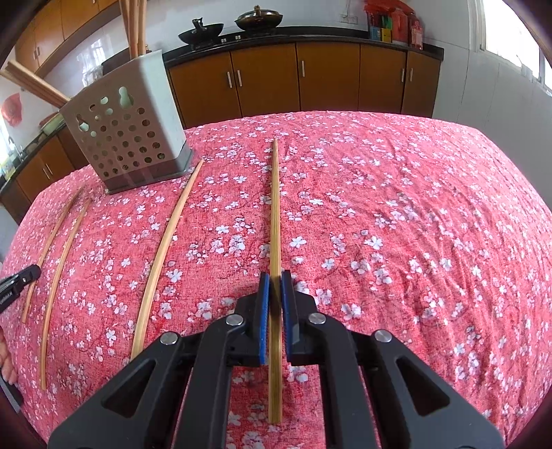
The range from the camera to the spot at pixel (341, 342) is 6 cm.
From where the picture was taken, the straight bamboo chopstick at (275, 214) is about 17 cm away.
In this photo, of the spot at pixel (191, 154) and the loose pale chopstick at (165, 241), the more distant one is the spot at pixel (191, 154).
